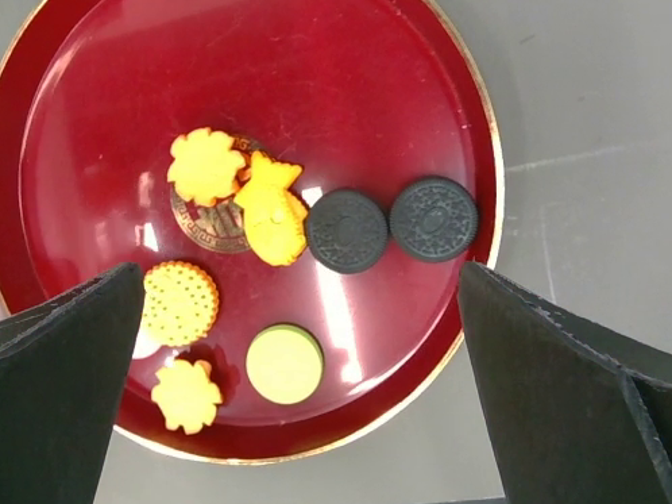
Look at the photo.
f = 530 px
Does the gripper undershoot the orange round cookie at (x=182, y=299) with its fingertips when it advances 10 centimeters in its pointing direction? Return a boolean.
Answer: False
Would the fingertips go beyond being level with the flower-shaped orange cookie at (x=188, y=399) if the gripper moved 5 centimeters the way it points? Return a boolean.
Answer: True
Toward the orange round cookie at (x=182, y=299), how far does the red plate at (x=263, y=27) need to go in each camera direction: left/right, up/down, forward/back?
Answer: 4.7 centimeters left, 15.4 centimeters down, 0.4 centimeters forward.
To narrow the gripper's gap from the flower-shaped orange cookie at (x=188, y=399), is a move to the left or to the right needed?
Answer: Left.
